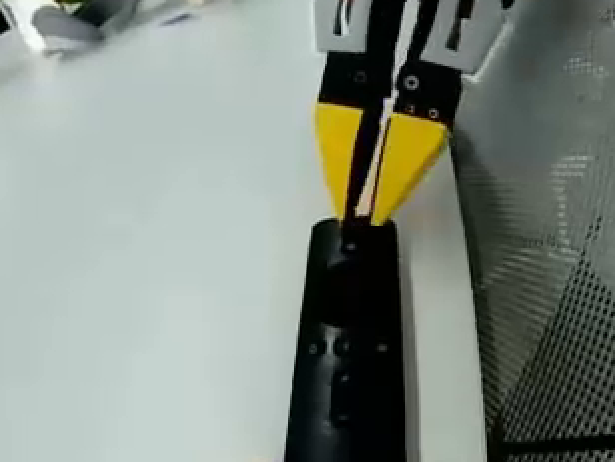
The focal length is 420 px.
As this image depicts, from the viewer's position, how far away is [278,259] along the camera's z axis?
191mm

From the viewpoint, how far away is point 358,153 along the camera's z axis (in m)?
0.162

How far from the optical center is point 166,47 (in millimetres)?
442

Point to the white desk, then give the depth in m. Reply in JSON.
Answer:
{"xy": [50, 347], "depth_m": 0.163}

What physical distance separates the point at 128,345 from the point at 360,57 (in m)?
0.149

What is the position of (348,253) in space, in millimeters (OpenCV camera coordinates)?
(16, 9, 163)

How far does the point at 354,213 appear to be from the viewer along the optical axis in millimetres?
172

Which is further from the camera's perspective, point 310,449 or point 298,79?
point 298,79

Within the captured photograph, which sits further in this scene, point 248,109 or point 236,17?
point 236,17

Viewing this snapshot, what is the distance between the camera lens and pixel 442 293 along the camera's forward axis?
170 mm

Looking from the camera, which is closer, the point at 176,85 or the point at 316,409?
the point at 316,409

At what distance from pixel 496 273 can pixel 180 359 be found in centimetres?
14.6

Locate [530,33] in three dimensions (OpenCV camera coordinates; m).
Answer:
(0.128, -0.121, 0.207)

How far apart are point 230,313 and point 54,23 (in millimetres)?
497

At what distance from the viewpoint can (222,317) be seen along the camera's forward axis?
0.170m

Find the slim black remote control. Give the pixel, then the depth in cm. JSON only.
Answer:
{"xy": [346, 429], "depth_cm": 11.4}

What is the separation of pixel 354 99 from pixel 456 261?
3.33 inches

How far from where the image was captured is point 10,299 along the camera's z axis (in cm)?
18.4

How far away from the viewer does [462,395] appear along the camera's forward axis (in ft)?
0.447
